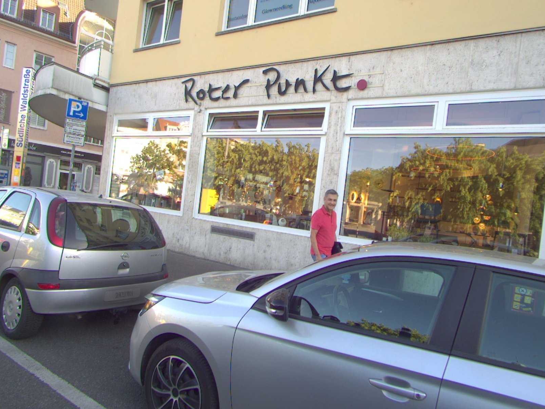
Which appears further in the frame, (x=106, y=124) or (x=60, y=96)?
(x=106, y=124)

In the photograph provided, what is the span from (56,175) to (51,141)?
234 centimetres

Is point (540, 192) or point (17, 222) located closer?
point (17, 222)

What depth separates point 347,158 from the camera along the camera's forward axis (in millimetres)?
6366

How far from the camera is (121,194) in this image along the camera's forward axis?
10.2m

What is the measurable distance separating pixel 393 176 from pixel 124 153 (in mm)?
8772

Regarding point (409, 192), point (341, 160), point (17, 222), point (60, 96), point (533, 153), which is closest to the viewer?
point (17, 222)

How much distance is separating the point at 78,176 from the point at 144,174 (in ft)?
63.0

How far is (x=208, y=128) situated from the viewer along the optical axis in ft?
27.1

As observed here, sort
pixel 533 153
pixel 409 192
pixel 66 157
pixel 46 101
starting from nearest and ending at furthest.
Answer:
pixel 533 153 → pixel 46 101 → pixel 409 192 → pixel 66 157

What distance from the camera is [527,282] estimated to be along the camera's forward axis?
5.09 feet

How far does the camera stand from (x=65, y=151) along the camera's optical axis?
80.7ft

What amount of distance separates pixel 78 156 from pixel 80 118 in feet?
66.6

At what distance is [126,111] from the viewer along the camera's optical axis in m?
9.85

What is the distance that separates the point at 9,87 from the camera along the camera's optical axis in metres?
22.6

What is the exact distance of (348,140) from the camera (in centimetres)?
641

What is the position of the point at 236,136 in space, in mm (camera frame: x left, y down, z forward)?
(832, -1492, 7764)

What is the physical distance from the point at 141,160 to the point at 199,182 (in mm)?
3876

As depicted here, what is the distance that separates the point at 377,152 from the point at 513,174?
185 inches

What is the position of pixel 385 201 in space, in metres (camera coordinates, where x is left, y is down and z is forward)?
(-3.78, -0.10, 11.23)

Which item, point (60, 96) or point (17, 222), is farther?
point (60, 96)

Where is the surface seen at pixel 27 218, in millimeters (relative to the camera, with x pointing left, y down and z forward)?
(2497, 137, 3423)

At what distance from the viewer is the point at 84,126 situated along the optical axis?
7648mm
